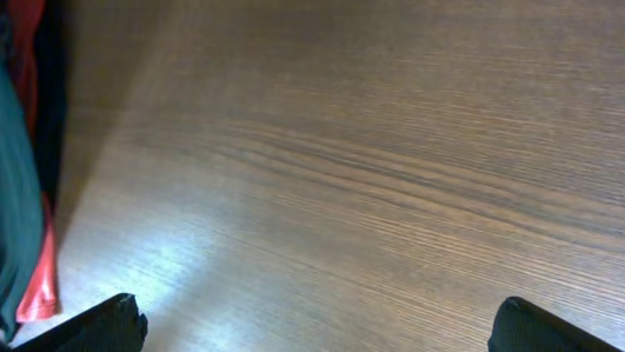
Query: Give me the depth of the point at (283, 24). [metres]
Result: 0.325 metres
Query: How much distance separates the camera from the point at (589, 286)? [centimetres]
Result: 22.9 centimetres
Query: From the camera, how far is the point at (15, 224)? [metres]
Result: 0.453 metres
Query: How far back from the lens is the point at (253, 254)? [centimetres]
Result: 33.9 centimetres
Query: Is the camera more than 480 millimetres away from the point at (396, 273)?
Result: nope
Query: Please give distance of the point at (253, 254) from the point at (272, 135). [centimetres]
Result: 10.6 centimetres
